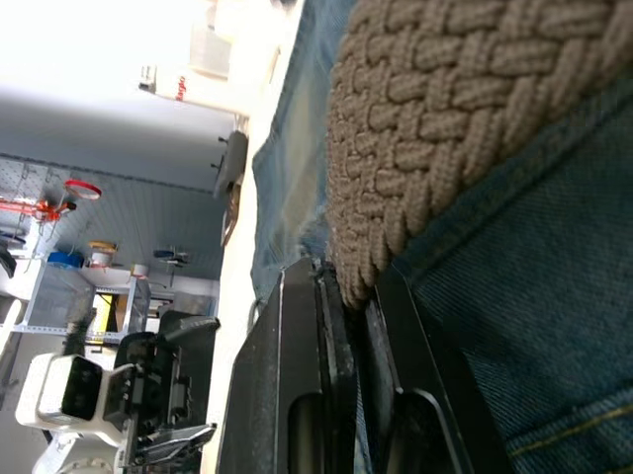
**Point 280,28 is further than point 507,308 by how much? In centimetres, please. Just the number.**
48.7

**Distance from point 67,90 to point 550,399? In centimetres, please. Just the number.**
102.0

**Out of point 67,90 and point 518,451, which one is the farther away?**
point 67,90

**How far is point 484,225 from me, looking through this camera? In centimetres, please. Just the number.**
9.9

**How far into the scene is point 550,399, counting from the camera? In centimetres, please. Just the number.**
8.2

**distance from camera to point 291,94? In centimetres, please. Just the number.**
43.9

